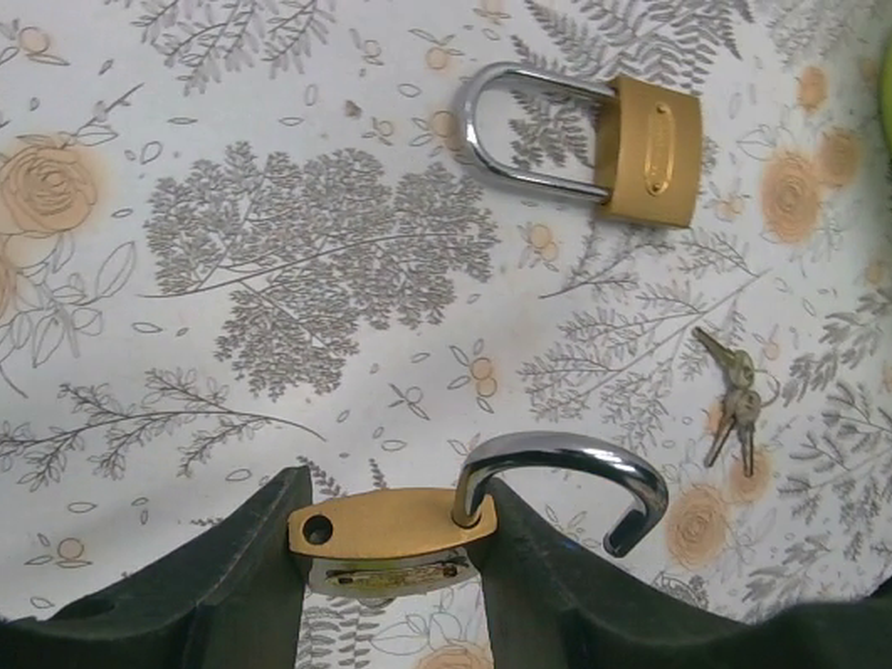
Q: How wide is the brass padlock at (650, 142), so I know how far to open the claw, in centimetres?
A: Roughly 4.9 centimetres.
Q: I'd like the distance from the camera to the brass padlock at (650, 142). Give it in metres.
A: Roughly 0.271 metres.
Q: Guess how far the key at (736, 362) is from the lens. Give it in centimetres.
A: Roughly 32.1 centimetres.
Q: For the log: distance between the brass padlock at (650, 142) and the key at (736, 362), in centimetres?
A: Roughly 11.8 centimetres.
